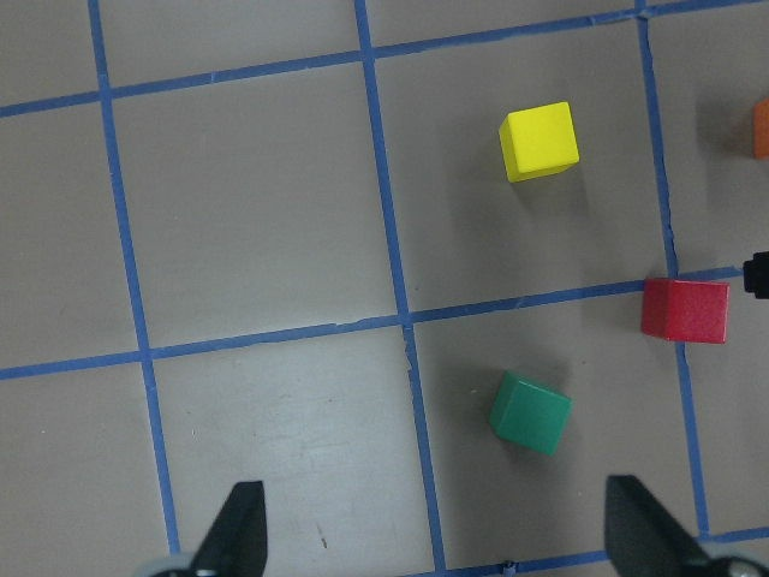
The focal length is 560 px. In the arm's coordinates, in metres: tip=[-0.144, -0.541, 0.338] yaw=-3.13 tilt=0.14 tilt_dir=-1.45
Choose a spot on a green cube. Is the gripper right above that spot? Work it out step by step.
Green cube: at (530, 414)
Going straight down, the gripper lands at: (411, 364)
Error right in the picture ≈ 0.094 m
Error up in the picture ≈ -0.036 m
Picture right, in the arm's axes = (cos(yaw), sin(yaw)) = (cos(-3.13), sin(-3.13)) = (-1.000, -0.012)
Picture up, in the arm's axes = (-sin(yaw), cos(yaw)) = (0.012, -1.000)
Move = error right * picture right + error up * picture up = 0.094 * (-1.000, -0.012) + (-0.036) * (0.012, -1.000) = (-0.094, 0.035) m
Goal = tip + move = (-0.144, -0.541) + (-0.094, 0.035) = (-0.238, -0.506) m
Distance to move = sqrt((-0.094)^2 + 0.035^2) = 0.100 m
Lined up (within 0.02 m)? 0.100 >= 0.02, so no
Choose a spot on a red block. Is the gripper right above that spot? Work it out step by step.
Red block: at (685, 311)
Going straight down, the gripper lands at: (411, 364)
Error right in the picture ≈ 0.219 m
Error up in the picture ≈ 0.044 m
Picture right, in the arm's axes = (cos(yaw), sin(yaw)) = (cos(-3.13), sin(-3.13)) = (-1.000, -0.012)
Picture up, in the arm's axes = (-sin(yaw), cos(yaw)) = (0.012, -1.000)
Move = error right * picture right + error up * picture up = 0.219 * (-1.000, -0.012) + 0.044 * (0.012, -1.000) = (-0.218, -0.047) m
Goal = tip + move = (-0.144, -0.541) + (-0.218, -0.047) = (-0.362, -0.588) m
Distance to move = sqrt((-0.218)^2 + (-0.047)^2) = 0.223 m
Lined up (within 0.02 m)? 0.223 >= 0.02, so no
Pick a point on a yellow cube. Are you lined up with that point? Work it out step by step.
Yellow cube: at (537, 137)
Going straight down, the gripper lands at: (411, 364)
Error right in the picture ≈ 0.102 m
Error up in the picture ≈ 0.185 m
Picture right, in the arm's axes = (cos(yaw), sin(yaw)) = (cos(-3.13), sin(-3.13)) = (-1.000, -0.012)
Picture up, in the arm's axes = (-sin(yaw), cos(yaw)) = (0.012, -1.000)
Move = error right * picture right + error up * picture up = 0.102 * (-1.000, -0.012) + 0.185 * (0.012, -1.000) = (-0.100, -0.186) m
Goal = tip + move = (-0.144, -0.541) + (-0.100, -0.186) = (-0.244, -0.727) m
Distance to move = sqrt((-0.100)^2 + (-0.186)^2) = 0.211 m
Lined up (within 0.02 m)? 0.211 >= 0.02, so no
